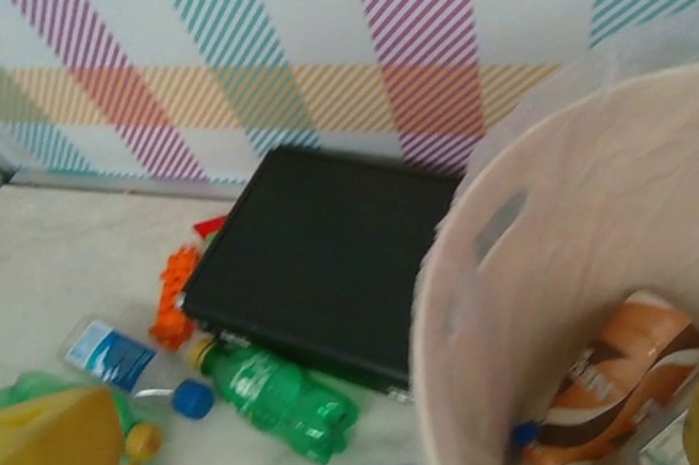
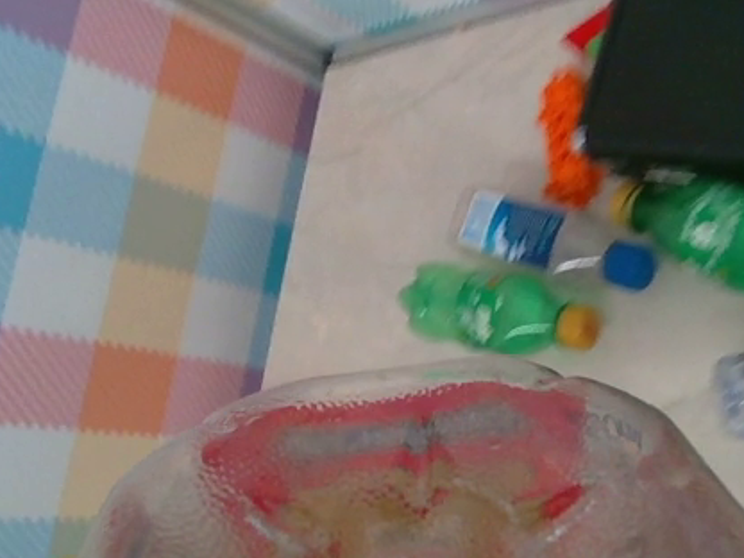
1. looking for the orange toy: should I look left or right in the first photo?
left
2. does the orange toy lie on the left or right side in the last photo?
right
